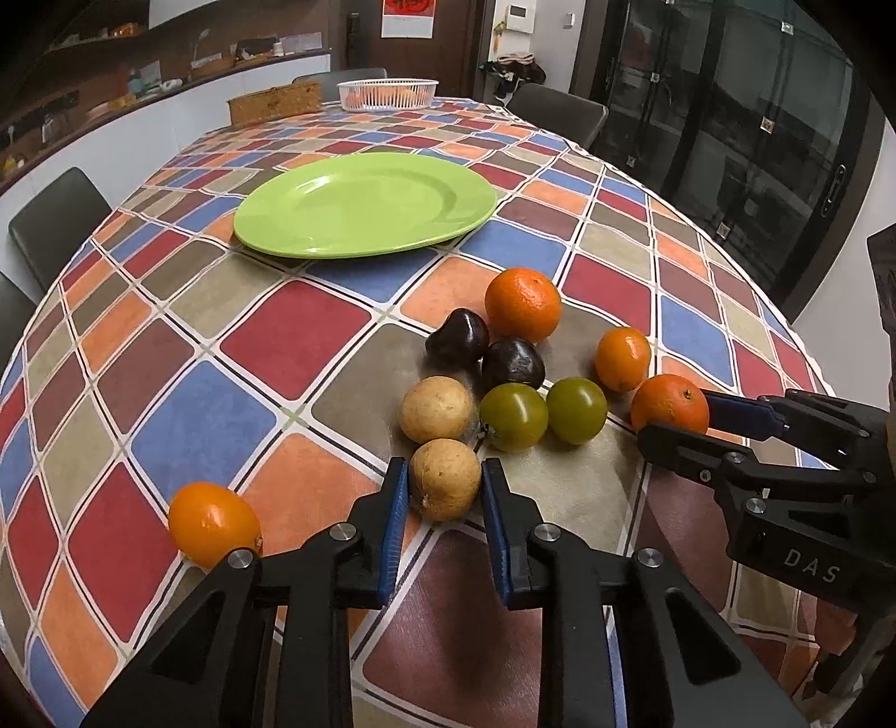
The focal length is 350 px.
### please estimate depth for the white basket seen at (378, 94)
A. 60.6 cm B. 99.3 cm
A

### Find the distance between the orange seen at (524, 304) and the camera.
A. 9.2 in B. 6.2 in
B

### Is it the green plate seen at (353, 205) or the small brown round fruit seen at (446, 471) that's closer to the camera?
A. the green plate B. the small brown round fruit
B

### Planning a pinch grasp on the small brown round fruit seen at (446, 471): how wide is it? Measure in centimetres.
2.3 cm

